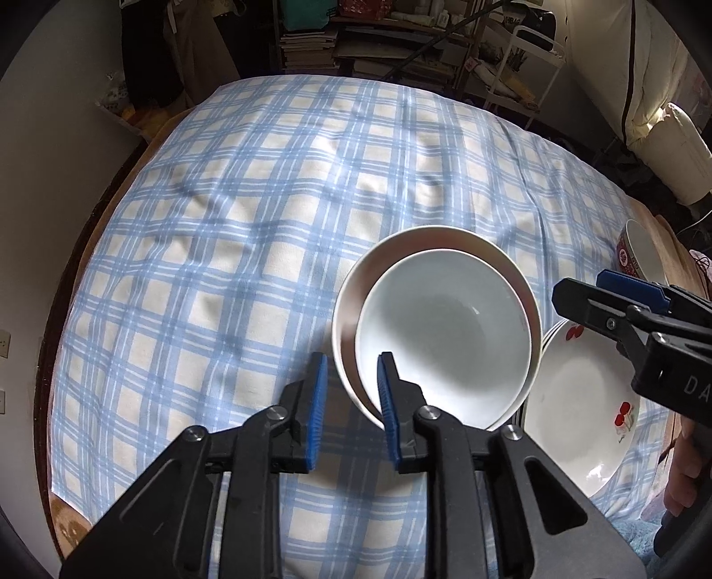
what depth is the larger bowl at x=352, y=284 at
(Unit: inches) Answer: 6.2 in.
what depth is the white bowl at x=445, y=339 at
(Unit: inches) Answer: 6.7 in.
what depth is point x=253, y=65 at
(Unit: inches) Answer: 27.4 in.
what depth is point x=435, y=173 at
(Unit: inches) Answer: 10.4 in.
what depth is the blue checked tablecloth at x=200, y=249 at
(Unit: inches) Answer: 8.6 in.
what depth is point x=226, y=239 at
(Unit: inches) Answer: 8.7 in.
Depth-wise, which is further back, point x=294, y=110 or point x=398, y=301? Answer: Point x=294, y=110.
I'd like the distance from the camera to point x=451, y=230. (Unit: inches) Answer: 6.6 in.
